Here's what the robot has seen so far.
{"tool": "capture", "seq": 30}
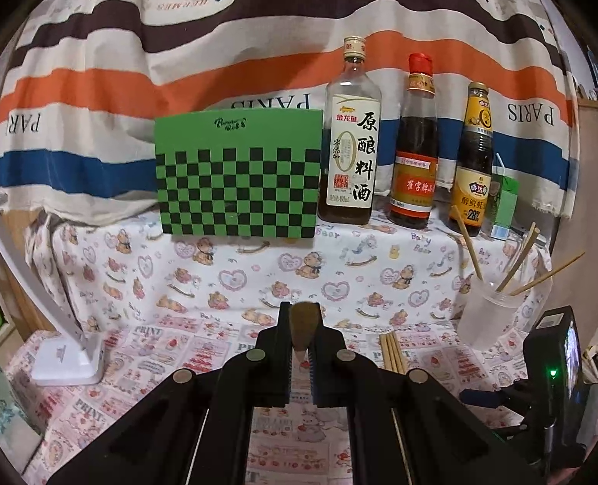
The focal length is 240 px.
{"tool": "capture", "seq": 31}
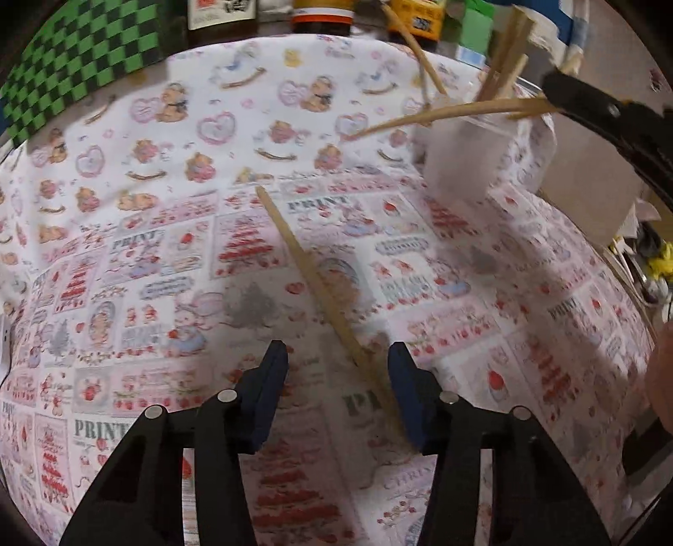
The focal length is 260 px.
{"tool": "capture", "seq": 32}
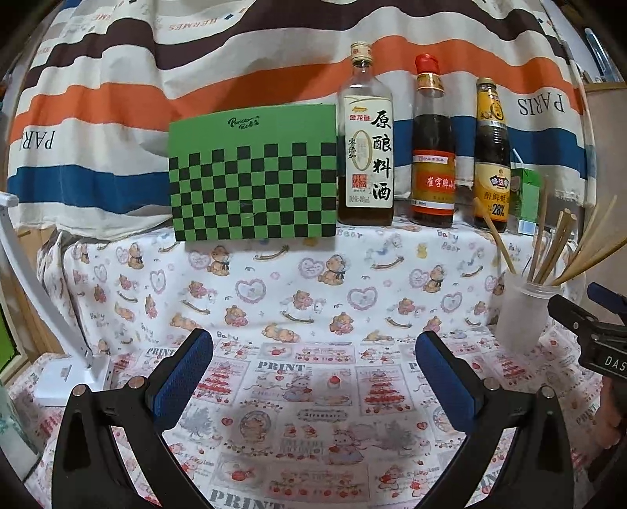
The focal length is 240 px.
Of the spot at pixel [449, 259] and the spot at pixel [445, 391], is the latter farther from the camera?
No.
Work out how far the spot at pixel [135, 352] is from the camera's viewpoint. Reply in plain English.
About 27.2 centimetres.
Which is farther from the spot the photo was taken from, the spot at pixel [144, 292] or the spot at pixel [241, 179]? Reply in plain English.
The spot at pixel [144, 292] sits farther back.
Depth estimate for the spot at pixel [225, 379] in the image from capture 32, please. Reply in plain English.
I'd estimate 22.9 centimetres.
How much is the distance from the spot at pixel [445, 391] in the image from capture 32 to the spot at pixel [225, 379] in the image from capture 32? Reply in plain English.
I'd say 22.9 centimetres.
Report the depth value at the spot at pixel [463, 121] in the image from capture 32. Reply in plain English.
Its depth is about 26.3 centimetres.
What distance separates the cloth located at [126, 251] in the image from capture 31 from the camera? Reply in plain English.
The camera is 17.3 centimetres from the cloth located at [126, 251] in the image from capture 31.
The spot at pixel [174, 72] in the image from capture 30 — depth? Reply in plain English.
Roughly 22.5 centimetres.
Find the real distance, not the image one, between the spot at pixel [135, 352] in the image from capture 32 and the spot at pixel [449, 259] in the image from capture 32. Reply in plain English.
Roughly 46.4 centimetres.
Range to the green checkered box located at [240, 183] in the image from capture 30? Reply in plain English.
22.4 centimetres.
